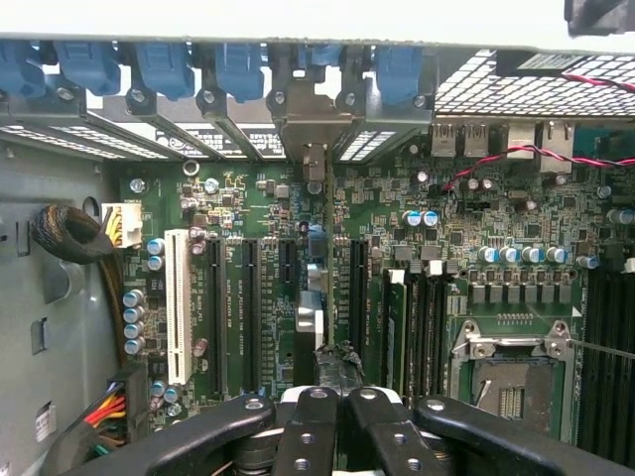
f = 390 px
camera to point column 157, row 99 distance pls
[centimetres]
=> 11.3 centimetres.
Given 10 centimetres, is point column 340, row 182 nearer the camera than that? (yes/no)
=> No.
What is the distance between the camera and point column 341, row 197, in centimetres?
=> 22.5 centimetres.
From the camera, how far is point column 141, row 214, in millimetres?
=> 221 millimetres.
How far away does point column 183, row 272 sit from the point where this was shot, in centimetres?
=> 21.5 centimetres.
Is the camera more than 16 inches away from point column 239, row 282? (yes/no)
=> No.
